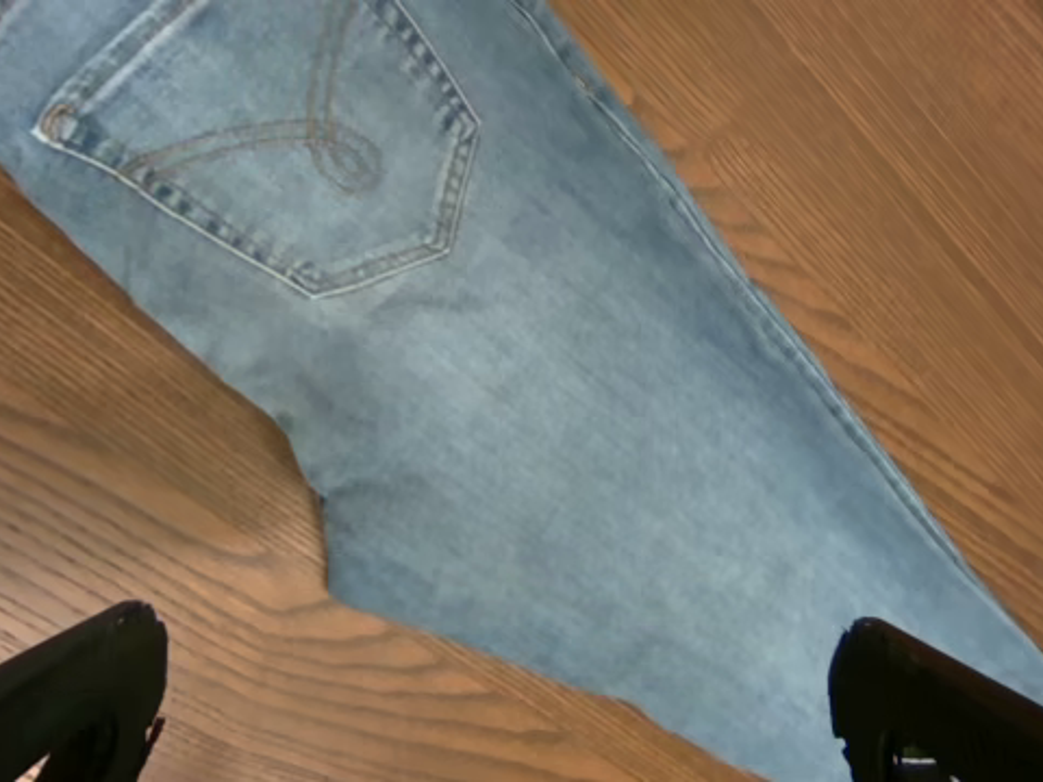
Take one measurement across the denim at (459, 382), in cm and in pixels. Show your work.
Actual size ≈ 23.8 cm
Edges: (322, 497), (685, 194)
Size in the image = √((685 - 322)² + (497 - 194)²) = 473 px
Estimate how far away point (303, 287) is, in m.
0.309
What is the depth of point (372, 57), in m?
0.313
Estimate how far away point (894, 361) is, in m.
0.426
